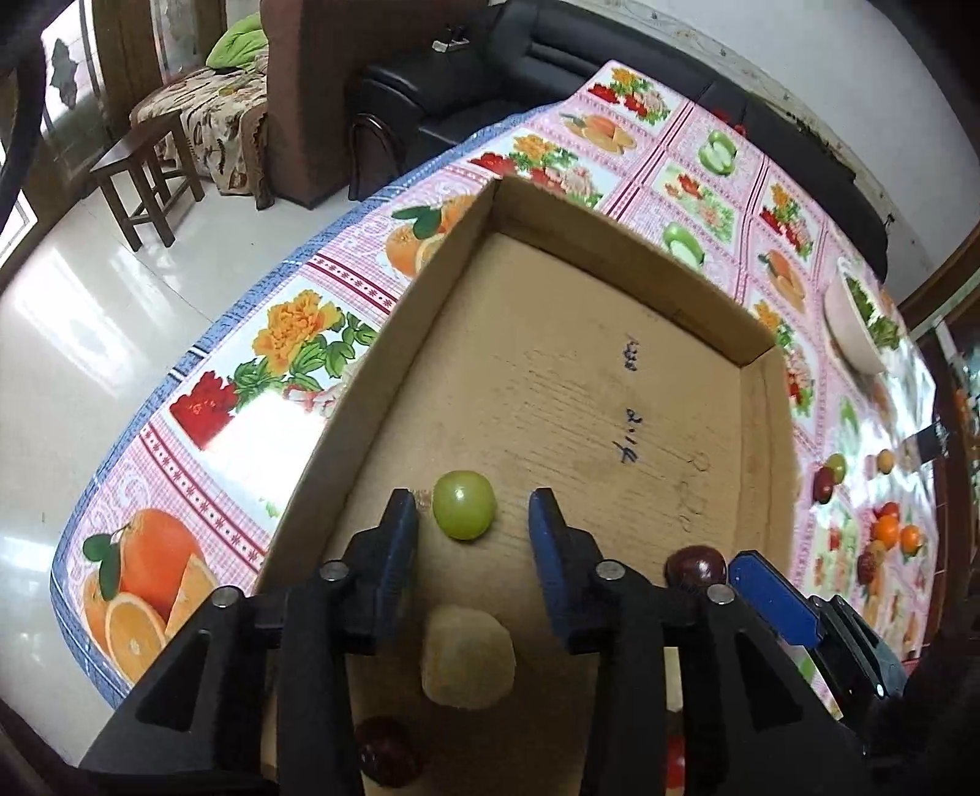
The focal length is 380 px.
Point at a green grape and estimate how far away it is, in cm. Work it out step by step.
Location: (463, 504)
Opposite edges: (431, 506), (497, 506)
Size in pixels = 497 - 431 = 66 px
Actual size: about 2.2 cm
Depth = focal length * actual size / size in pixels = 380 * 2.2 / 66 = 12.7 cm
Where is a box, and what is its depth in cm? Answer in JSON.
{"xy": [618, 405], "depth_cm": 17.2}
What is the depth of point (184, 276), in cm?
103.1
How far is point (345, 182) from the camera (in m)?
1.235
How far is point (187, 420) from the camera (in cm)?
13.0
